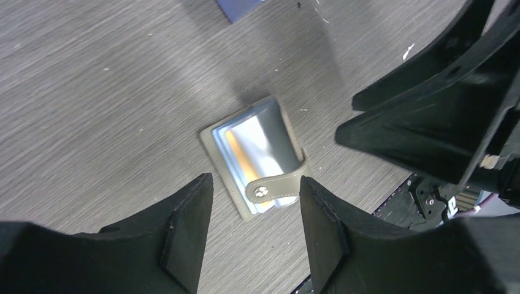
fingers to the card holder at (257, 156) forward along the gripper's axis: 8 centimetres
